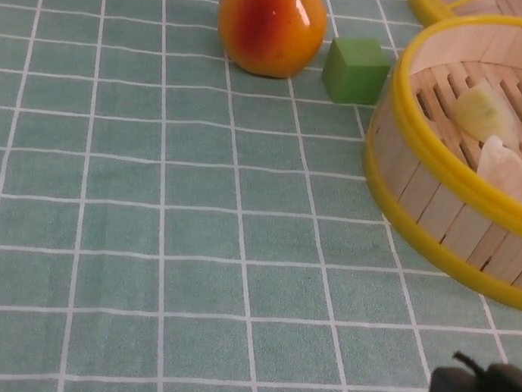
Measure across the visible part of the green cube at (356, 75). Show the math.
Actual size ≈ 4.7 cm
Opposite edges: (356, 38), (356, 103)
Size in the image = 103 − 38 = 65 px
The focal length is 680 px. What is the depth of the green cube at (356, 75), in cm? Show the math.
Distance = focal length × actual size ÷ size in the image = 680 × 4.7 ÷ 65 = 49.2 cm
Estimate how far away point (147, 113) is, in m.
0.474
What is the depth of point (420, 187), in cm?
40.7
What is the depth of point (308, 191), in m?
0.446
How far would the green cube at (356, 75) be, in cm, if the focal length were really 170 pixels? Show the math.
Distance = focal length × actual size ÷ size in the image = 170 × 4.7 ÷ 65 = 12.3 cm
